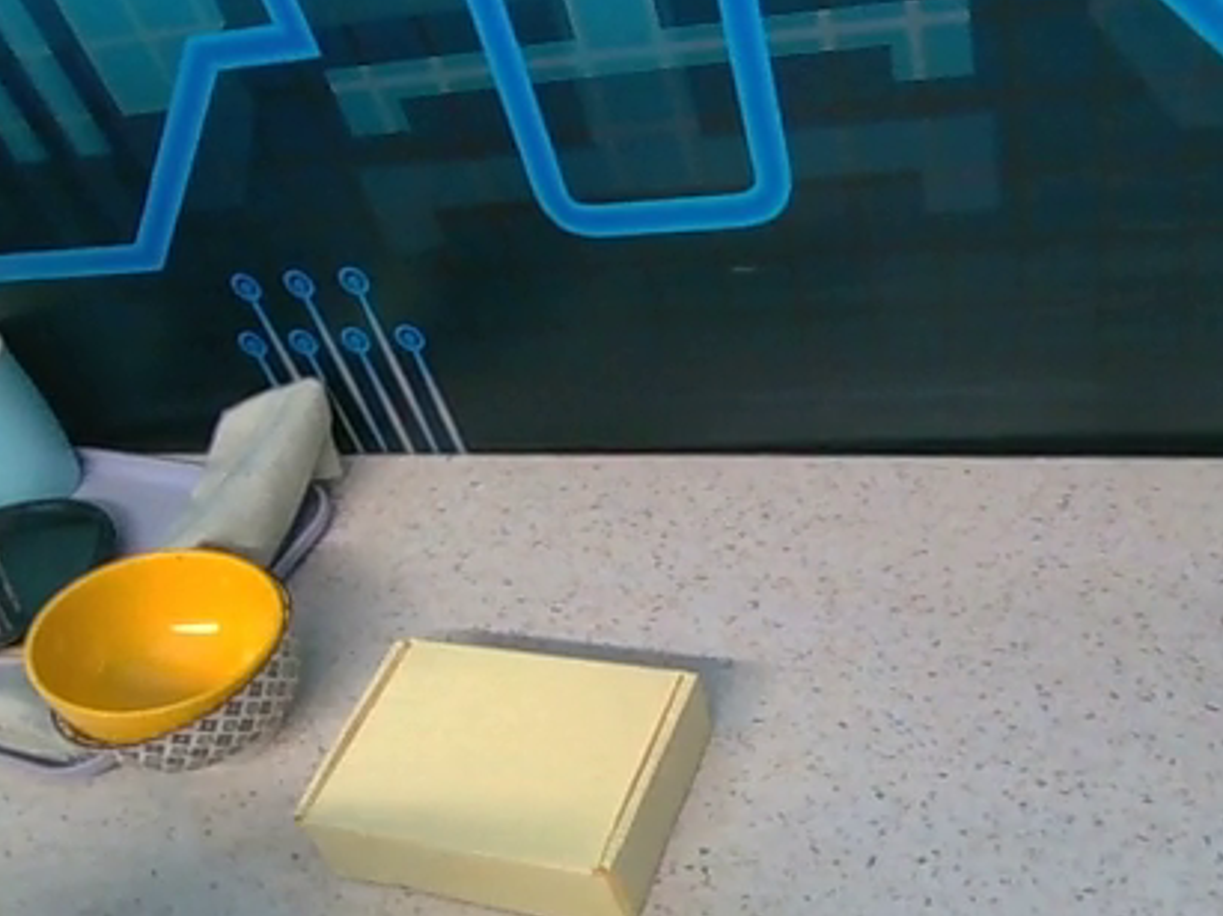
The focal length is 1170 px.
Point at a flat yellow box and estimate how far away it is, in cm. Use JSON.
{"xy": [510, 777], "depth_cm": 48.6}
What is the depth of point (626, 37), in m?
0.51
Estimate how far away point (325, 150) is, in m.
0.59
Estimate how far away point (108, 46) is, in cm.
57.4
